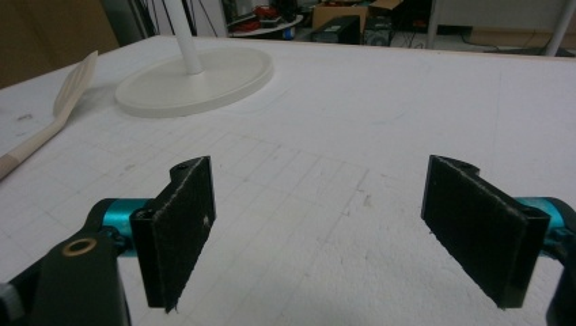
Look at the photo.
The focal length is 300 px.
> Taking 60 centimetres as the threshold, is the point at column 564, row 120 beyond it from the camera?
no
> Camera distance of the point at column 514, row 40?
173.8 centimetres
> Depth reading at the point at column 160, row 171?
24.3 centimetres
> Camera distance of the point at column 262, row 128?
27.9 centimetres
> How much further from the camera does the point at column 197, row 60 appear to be than the point at column 482, row 101?
11.5 centimetres
> If I'm looking through this camera, how far away is the point at column 336, row 37?
153.7 centimetres
